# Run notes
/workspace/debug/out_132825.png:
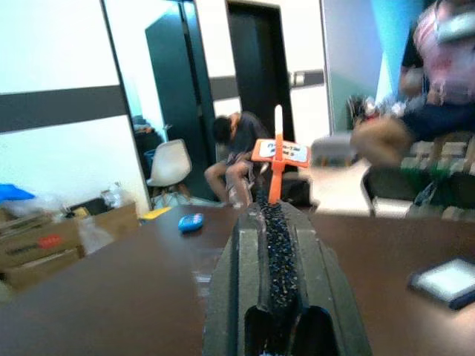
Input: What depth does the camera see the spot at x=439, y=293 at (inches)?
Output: around 14.8 inches
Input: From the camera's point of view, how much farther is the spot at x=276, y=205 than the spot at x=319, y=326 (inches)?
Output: around 1.2 inches
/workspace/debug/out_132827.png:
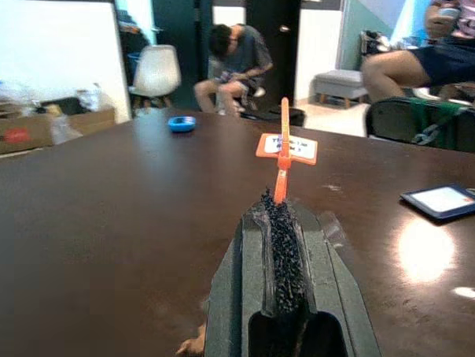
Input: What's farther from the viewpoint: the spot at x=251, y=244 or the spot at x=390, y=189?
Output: the spot at x=390, y=189
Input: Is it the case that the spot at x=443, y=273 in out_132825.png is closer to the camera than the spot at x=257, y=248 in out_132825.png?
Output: nope
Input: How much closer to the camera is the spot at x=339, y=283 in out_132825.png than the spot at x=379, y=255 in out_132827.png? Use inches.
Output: 10.2 inches
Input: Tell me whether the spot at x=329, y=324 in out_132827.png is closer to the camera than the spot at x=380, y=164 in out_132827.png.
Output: yep
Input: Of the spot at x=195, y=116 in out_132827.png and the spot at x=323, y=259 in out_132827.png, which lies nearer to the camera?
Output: the spot at x=323, y=259 in out_132827.png
